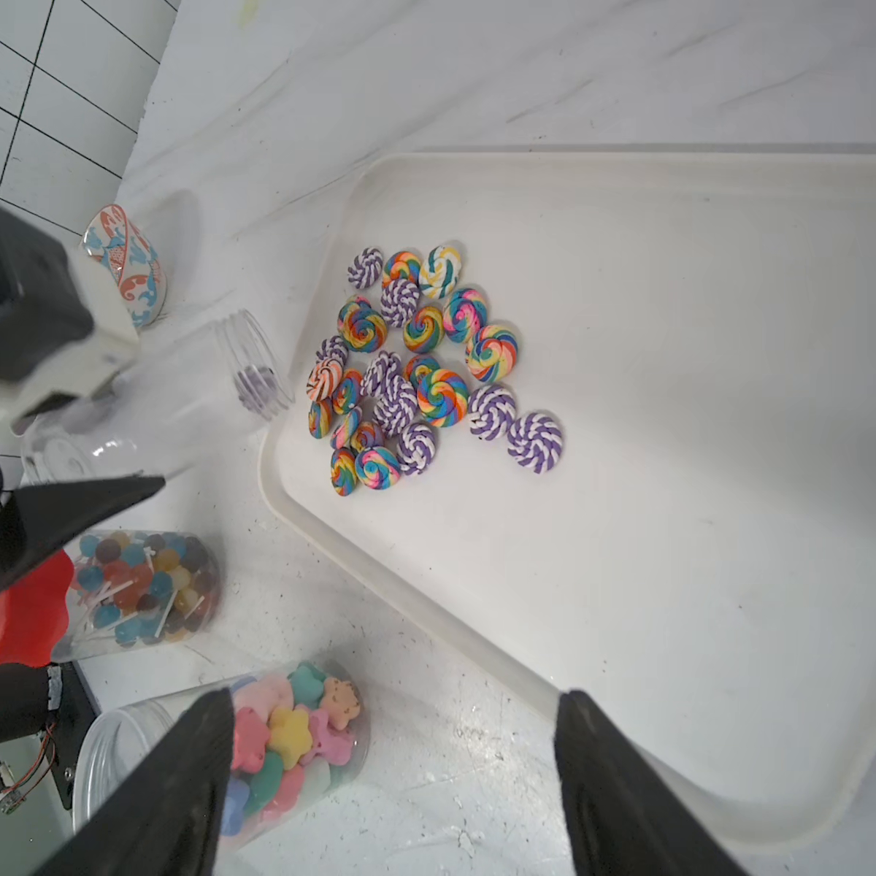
Q1. In the wrist view, how should the gripper be shifted to sit in line with the white tray at pixel 773,380 in m? Digits only. Use signs: + is left and down.
A1. -0.139, -0.025

Q2. Robot self-check: advance 0.07 metres in gripper direction; still short of the white tray at pixel 773,380? (Y/N)
A2. Y

